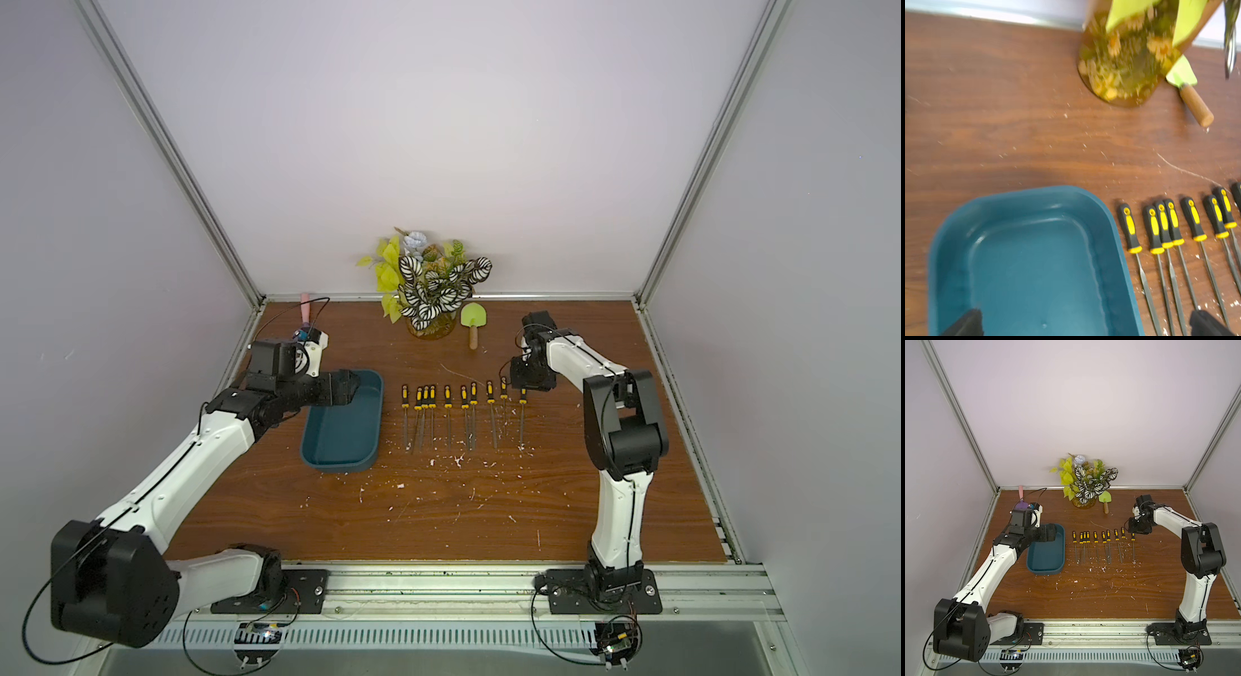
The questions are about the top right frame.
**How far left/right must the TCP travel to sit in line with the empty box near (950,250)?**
left 12.5 cm

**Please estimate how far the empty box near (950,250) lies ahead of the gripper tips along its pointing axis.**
about 9.5 cm

